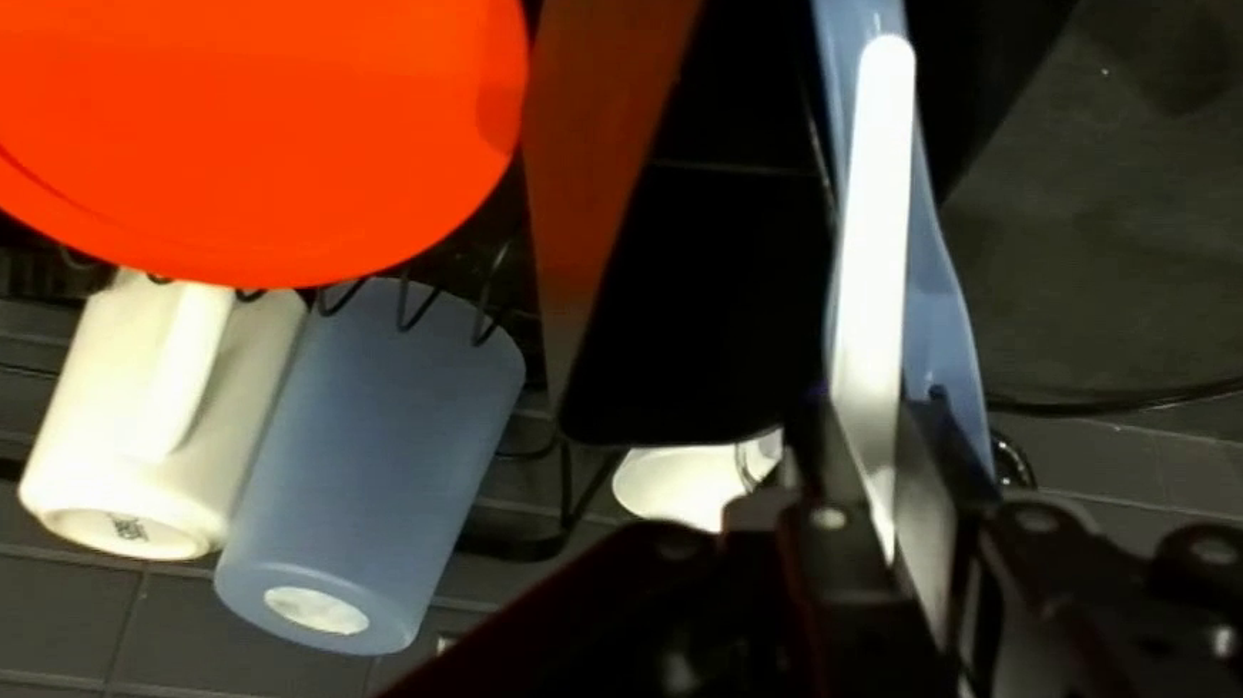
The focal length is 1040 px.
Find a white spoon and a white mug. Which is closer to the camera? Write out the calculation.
White spoon: at (875, 218), depth ≈ 14.5 cm
White mug: at (151, 419), depth ≈ 34.3 cm
Compare the depths: 14.5 < 34.3
Answer: white spoon
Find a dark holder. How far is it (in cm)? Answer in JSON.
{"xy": [686, 319], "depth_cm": 22.3}
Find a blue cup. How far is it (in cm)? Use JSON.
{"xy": [369, 462], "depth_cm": 35.9}
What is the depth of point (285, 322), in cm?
39.0
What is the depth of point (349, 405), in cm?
36.6
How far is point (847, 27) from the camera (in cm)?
14.4
